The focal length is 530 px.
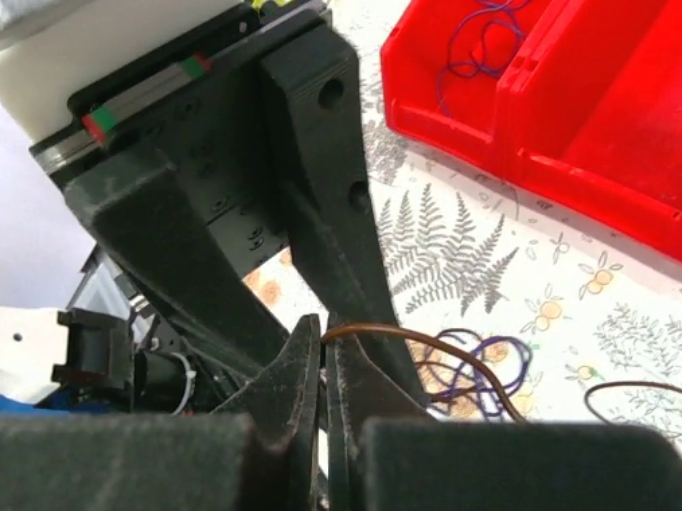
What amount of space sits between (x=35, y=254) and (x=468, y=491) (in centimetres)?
79.0

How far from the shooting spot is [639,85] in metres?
0.342

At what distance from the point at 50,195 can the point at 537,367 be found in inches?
24.62

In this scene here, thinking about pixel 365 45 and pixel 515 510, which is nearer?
pixel 515 510

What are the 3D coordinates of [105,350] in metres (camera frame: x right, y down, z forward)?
(-0.195, 0.079, 0.432)

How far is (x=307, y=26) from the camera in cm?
12.5

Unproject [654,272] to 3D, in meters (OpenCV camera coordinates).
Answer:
(0.180, 0.010, 0.305)

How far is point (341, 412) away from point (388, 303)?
8.4 cm

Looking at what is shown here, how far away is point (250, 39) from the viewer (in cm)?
12.4

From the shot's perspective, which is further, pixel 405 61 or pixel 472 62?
pixel 472 62

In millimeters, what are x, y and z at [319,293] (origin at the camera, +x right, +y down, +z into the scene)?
(-8, 14, 189)

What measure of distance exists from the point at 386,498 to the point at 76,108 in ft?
0.363

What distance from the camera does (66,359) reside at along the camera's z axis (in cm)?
40.7

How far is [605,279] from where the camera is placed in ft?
1.050

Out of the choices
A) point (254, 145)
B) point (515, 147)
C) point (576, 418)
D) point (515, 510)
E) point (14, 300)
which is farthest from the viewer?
point (14, 300)

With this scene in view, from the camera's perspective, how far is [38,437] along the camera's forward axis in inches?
1.29

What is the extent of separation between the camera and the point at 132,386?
1.484 ft

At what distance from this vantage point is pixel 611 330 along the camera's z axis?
1.014 feet

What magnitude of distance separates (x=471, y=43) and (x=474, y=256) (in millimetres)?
175

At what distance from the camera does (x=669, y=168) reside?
315mm

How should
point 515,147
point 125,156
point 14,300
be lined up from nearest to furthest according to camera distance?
point 125,156 < point 515,147 < point 14,300

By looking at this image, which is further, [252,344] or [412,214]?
[412,214]

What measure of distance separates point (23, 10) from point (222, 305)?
78 millimetres
